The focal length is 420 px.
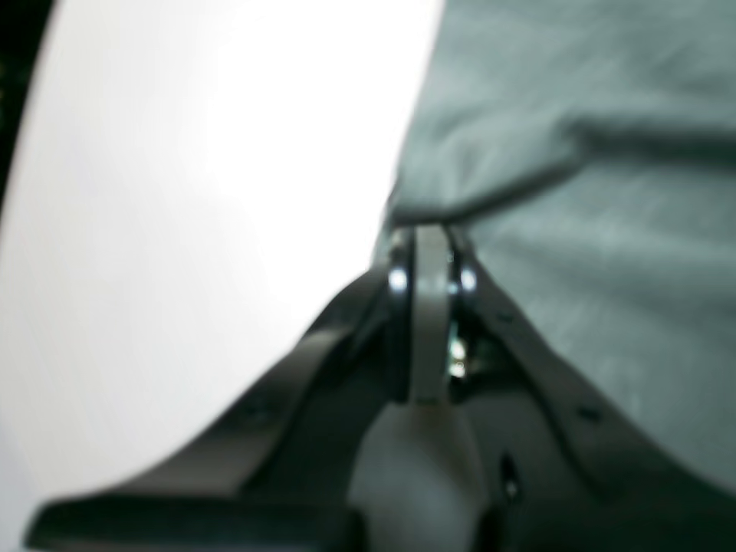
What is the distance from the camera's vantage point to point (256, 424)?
6.2cm

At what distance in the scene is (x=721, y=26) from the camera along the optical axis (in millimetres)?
142

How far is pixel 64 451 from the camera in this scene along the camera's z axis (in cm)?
23.4

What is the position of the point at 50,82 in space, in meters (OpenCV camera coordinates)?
(-0.194, -0.120, 0.283)

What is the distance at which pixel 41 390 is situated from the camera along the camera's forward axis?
0.247m

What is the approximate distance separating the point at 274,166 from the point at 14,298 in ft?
0.592

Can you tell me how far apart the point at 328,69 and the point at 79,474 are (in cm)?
23.8

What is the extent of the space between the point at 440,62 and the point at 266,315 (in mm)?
138

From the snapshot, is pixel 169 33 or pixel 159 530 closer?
pixel 159 530

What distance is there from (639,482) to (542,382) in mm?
21

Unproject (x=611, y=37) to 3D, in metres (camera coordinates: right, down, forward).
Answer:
(0.097, -0.095, 0.155)

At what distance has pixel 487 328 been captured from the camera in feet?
0.271

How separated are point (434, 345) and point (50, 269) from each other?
25.2 cm

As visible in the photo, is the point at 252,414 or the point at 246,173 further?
the point at 246,173

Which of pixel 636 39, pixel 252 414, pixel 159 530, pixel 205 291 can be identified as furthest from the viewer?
pixel 205 291

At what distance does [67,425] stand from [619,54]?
0.314 m

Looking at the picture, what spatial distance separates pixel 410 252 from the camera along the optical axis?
0.103m

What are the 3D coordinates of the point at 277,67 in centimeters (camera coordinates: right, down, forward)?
(-4.4, -10.4, 21.7)

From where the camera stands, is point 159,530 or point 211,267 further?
point 211,267

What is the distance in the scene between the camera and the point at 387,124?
189 millimetres

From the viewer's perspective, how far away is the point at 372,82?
0.638ft

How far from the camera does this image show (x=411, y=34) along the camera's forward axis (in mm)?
190

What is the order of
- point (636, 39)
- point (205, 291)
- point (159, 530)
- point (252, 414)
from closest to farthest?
point (159, 530) < point (252, 414) < point (636, 39) < point (205, 291)
